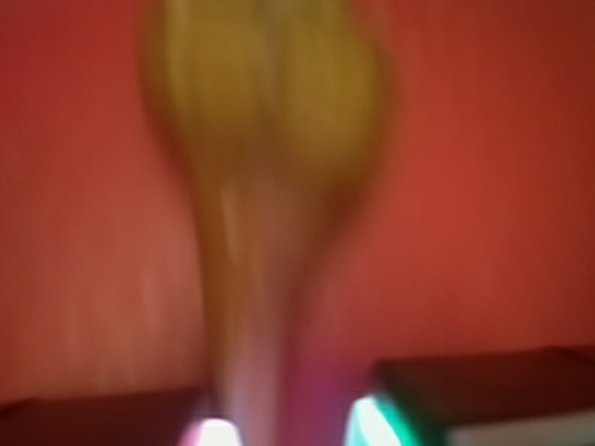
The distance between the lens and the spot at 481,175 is 0.083 m.
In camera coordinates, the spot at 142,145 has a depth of 0.078 m.
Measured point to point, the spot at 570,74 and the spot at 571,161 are 0.017 m apart.
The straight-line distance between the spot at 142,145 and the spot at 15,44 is 0.028 m.
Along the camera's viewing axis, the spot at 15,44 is 0.080 m out.
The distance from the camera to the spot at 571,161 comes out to 0.086 m.
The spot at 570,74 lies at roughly 0.090 m from the camera.
